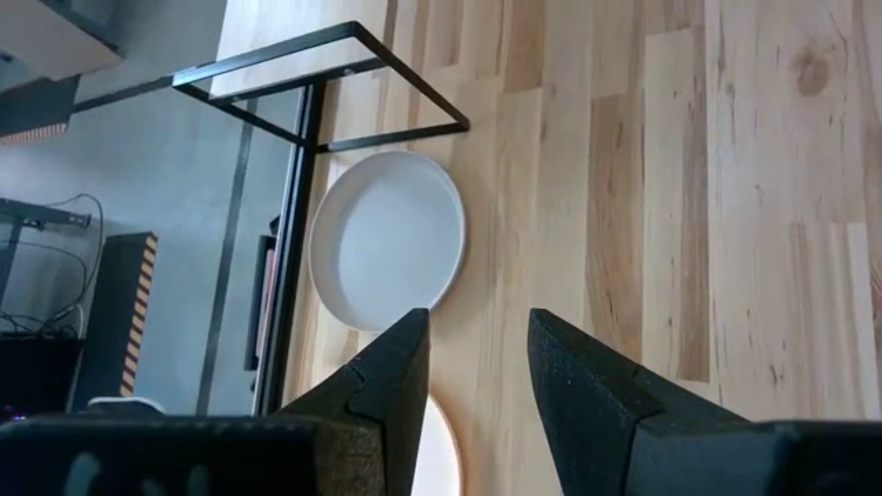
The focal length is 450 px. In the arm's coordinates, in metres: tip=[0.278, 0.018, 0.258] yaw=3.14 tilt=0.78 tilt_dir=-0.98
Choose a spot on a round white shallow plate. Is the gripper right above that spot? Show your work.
Round white shallow plate: at (387, 241)
Where the gripper would land: (631, 360)
Error right in the picture ~ -0.221 m
Error up in the picture ~ 0.124 m
Picture right, in the arm's axes = (cos(yaw), sin(yaw)) = (cos(3.14), sin(3.14)) = (-1.000, 0.002)
Picture up, in the arm's axes = (-sin(yaw), cos(yaw)) = (-0.002, -1.000)
Move = error right * picture right + error up * picture up = -0.221 * (-1.000, 0.002) + 0.124 * (-0.002, -1.000) = (0.221, -0.124) m
Target = tip + move = (0.278, 0.018) + (0.221, -0.124) = (0.499, -0.106) m
Length of the move = sqrt(0.221**2 + (-0.124)**2) = 0.253 m
Lined up (within 0.02 m)? 0.253 >= 0.02, so no
